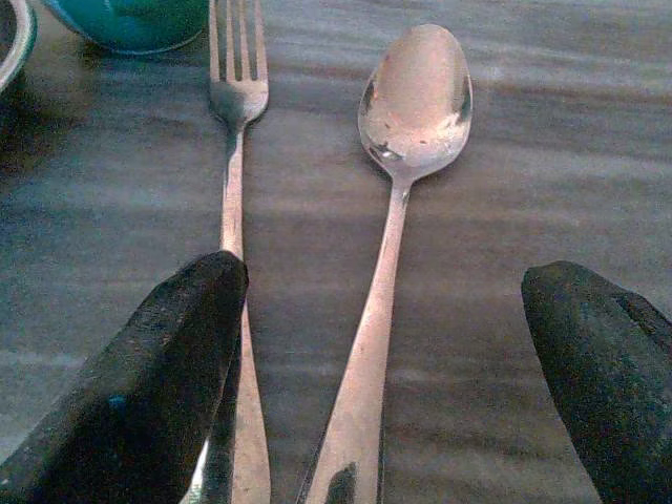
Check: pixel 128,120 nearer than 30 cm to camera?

yes

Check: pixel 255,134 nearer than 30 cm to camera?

yes

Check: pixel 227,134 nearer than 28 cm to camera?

yes

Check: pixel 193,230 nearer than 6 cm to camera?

no

